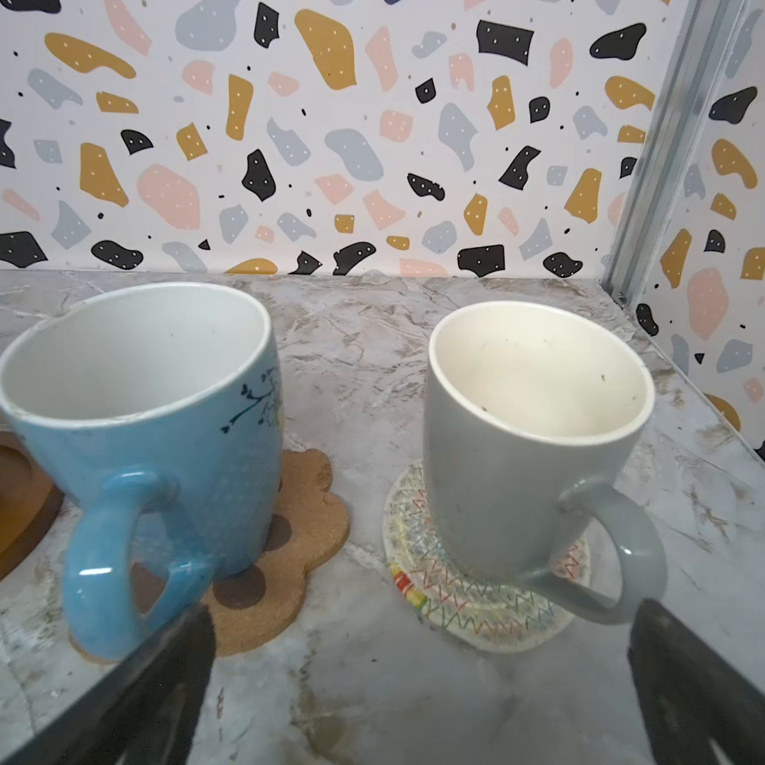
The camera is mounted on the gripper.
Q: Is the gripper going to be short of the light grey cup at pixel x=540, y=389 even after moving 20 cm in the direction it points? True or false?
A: false
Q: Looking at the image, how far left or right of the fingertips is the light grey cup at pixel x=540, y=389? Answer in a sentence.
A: The left/right displacement of the light grey cup at pixel x=540, y=389 relative to the tool tip is 5.7 cm right.
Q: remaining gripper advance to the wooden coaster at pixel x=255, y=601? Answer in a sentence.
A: The forward offset of the wooden coaster at pixel x=255, y=601 from the gripper's fingertips along the gripper's axis is 6.5 cm.
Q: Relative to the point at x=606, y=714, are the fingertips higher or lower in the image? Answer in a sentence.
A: The fingertips are higher in the image.
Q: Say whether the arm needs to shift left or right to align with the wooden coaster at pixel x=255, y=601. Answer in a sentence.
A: To reach the wooden coaster at pixel x=255, y=601, the hand has to go left.
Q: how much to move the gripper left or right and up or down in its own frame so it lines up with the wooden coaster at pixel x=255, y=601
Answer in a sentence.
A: The sideways and vertical offset from the gripper's axis to the wooden coaster at pixel x=255, y=601 is 7.0 cm left and 7.7 cm down.
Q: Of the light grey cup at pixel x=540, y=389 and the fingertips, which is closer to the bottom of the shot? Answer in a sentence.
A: The fingertips are nearer the bottom of the shot than the light grey cup at pixel x=540, y=389.
